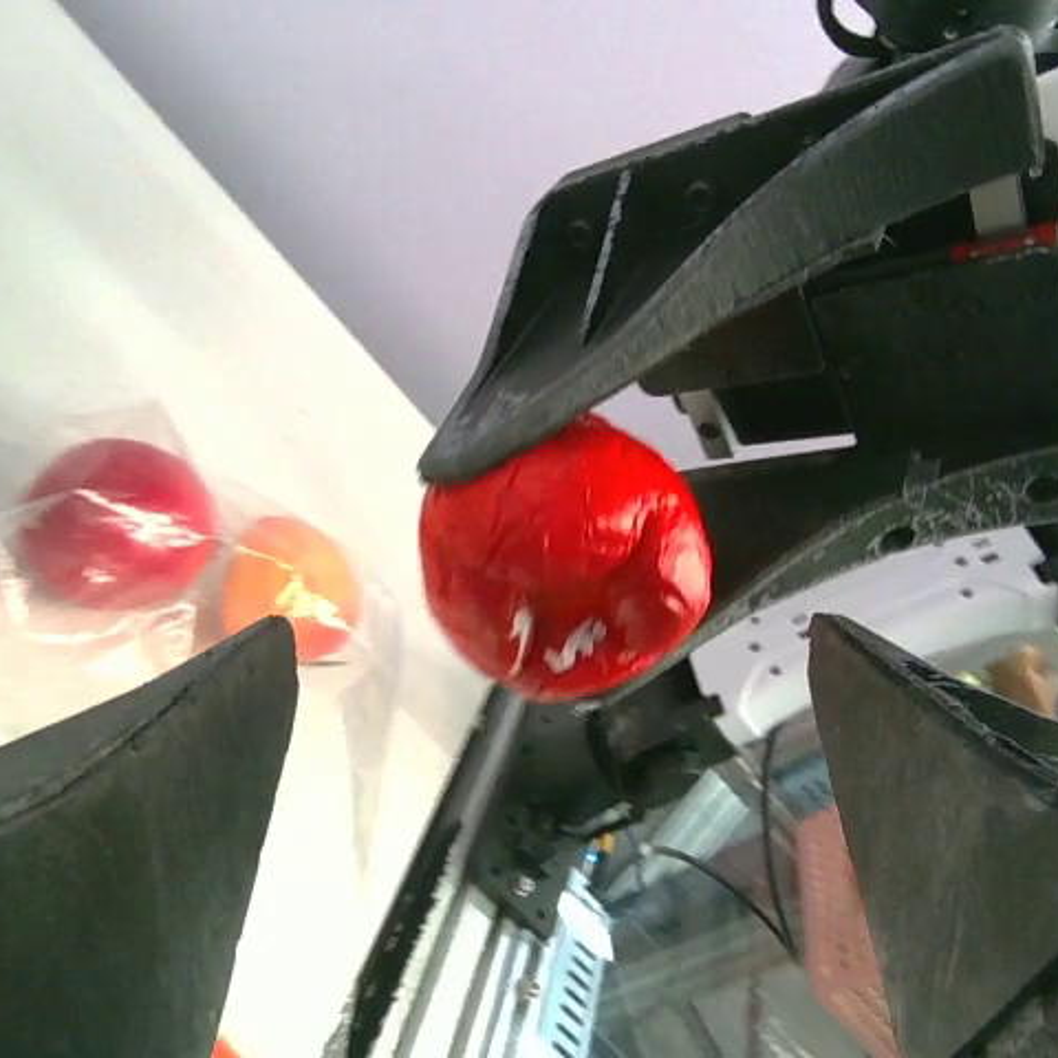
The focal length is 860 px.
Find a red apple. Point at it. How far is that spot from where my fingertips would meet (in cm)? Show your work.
Where the fingertips would meet: at (551, 637), depth ≈ 14.9 cm
Red apple: at (120, 534), depth ≈ 36.0 cm
Ahead = object depth − fingertip depth = 36.0 − 14.9 = 21.1 cm
Right of the fingertips ≈ -18.5 cm
Down from the fingertips ≈ -1.7 cm
Distance = √(ahead² + right² + down²) = √(21.1² + (-18.5)² + (-1.7)²) = 28.1 cm
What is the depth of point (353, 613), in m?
0.446
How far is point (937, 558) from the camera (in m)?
0.457
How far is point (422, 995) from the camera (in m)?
0.418
